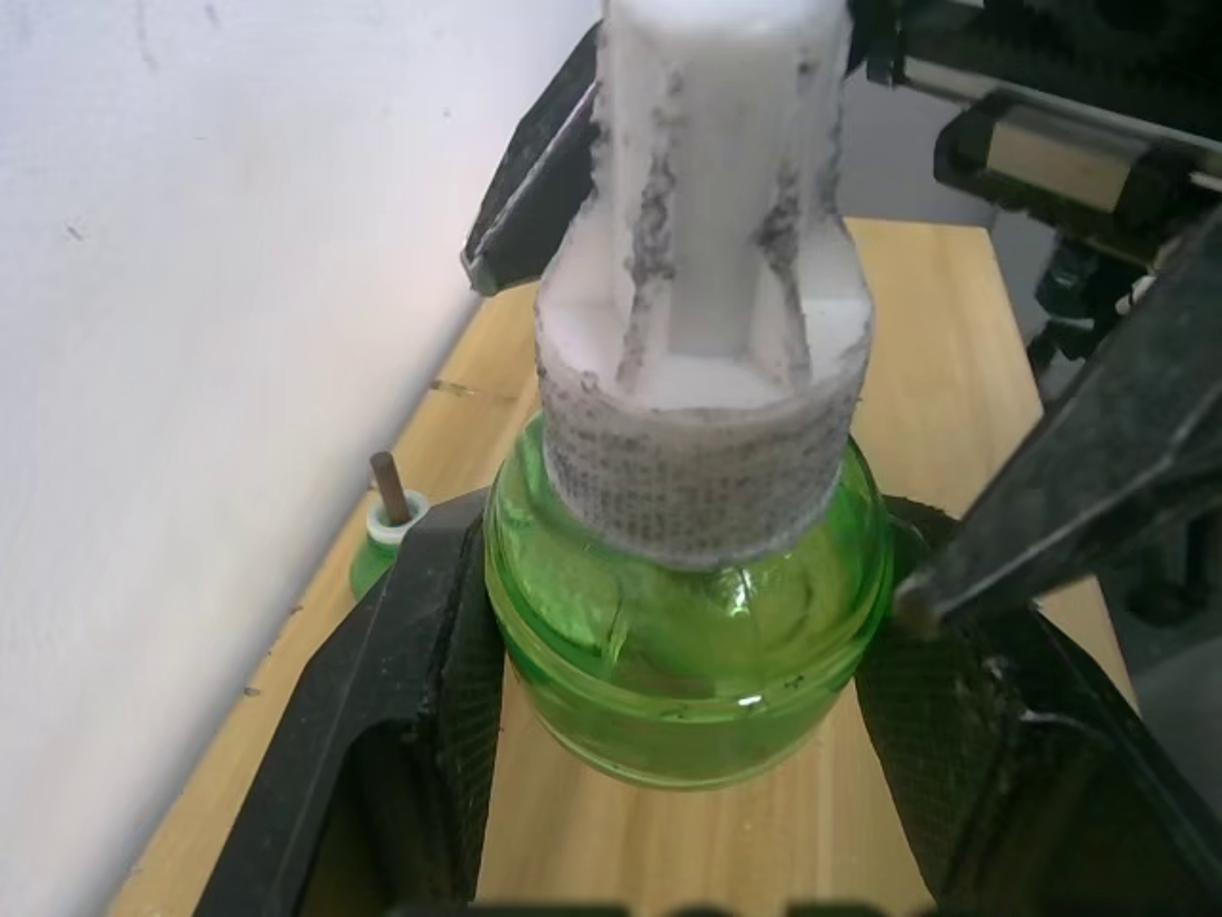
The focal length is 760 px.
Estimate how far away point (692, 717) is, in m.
0.06
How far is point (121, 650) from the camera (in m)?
0.21
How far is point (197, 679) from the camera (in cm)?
24.1
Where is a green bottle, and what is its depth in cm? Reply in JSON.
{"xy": [680, 679], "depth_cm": 6.3}
